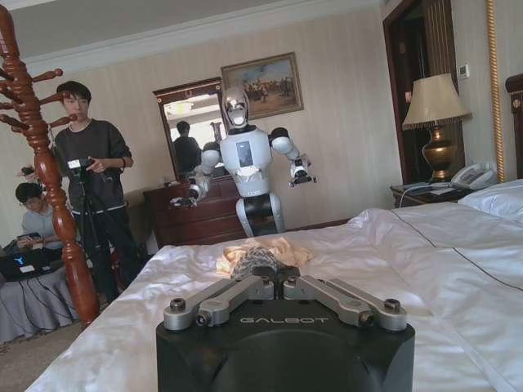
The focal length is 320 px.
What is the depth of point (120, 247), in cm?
229.8
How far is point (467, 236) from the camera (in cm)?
110.7
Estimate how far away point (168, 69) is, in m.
3.49
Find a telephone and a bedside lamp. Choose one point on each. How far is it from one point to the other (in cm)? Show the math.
Telephone: at (476, 175), depth ≈ 194.6 cm
Bedside lamp: at (436, 105), depth ≈ 210.6 cm
Offset in the image plane ≈ 50.3 cm
Depth offset = 210.6 - 194.6 = 16.0 cm
Total distance = √(offset in the image plane² + depth offset²) = √(50.3² + 16.0²) = 52.8 cm
